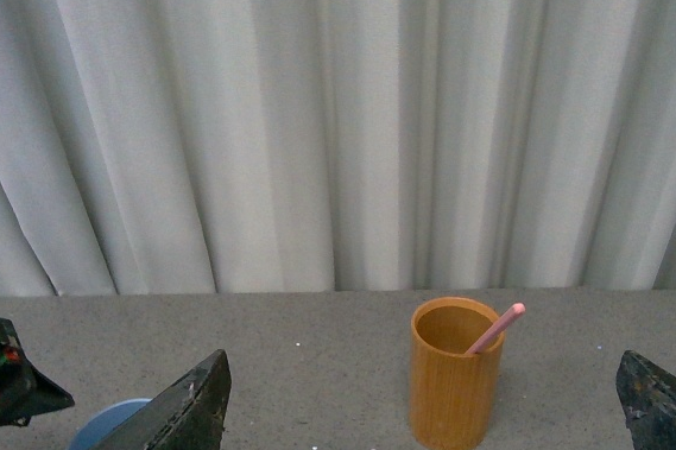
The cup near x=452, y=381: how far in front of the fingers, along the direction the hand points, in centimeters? ~21.6 centimeters
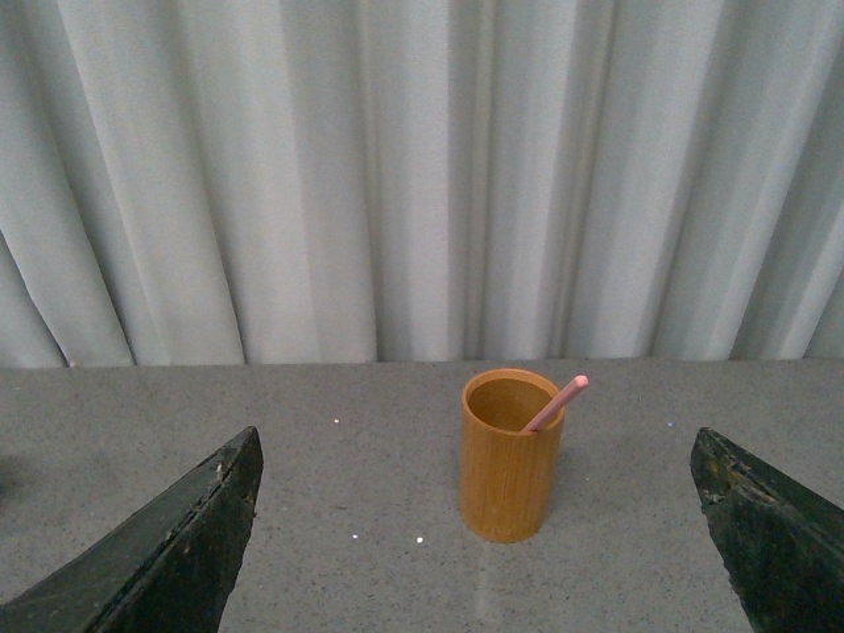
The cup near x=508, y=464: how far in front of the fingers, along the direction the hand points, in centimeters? ~21.6 centimeters
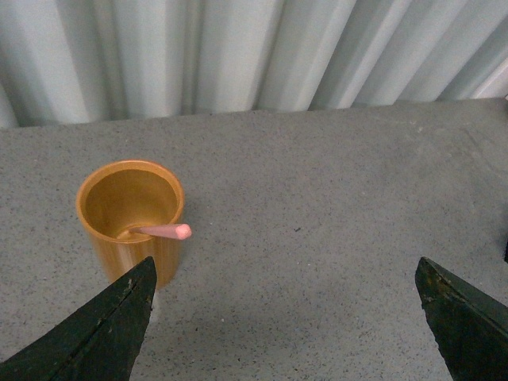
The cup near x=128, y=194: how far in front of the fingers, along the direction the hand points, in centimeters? ~18.1 centimeters
